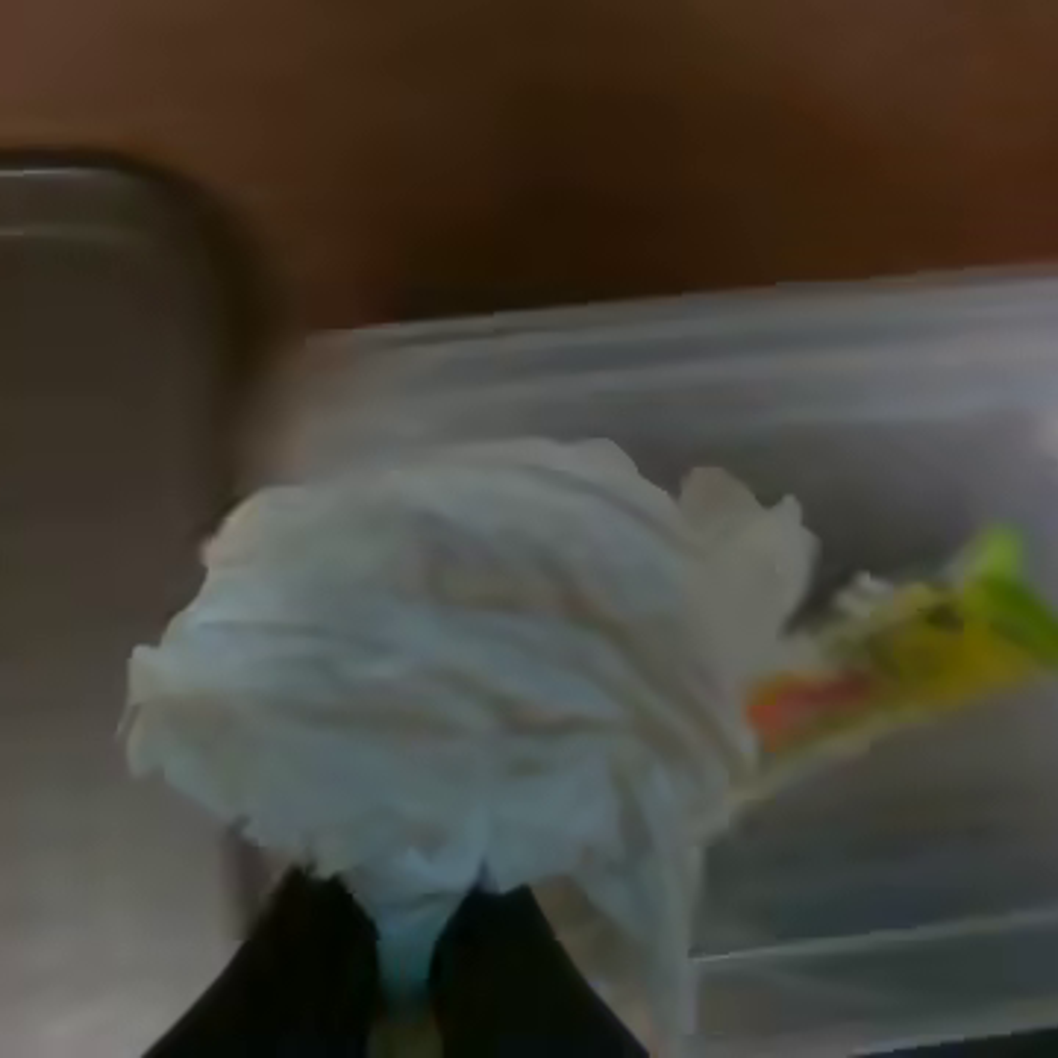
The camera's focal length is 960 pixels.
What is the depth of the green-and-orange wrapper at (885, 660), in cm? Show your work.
True span ≈ 4.2 cm
Edge pixels: (852, 581), (911, 722)
Span in the image = √((911 − 852)² + (722 − 581)²) = 153 px
Depth = focal length × true span ÷ span in the image = 960 × 4.2 ÷ 153 = 26.4 cm
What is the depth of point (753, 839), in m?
0.261
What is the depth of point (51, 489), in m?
0.256
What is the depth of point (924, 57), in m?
0.296
